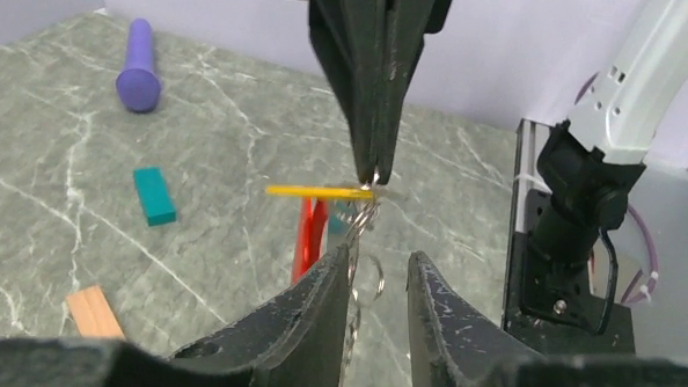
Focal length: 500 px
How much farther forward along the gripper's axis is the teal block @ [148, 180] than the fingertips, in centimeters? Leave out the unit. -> 25.0
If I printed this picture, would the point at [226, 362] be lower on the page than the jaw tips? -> yes
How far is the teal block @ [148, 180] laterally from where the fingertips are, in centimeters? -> 24.8 to the left
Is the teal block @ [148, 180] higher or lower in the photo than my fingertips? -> higher
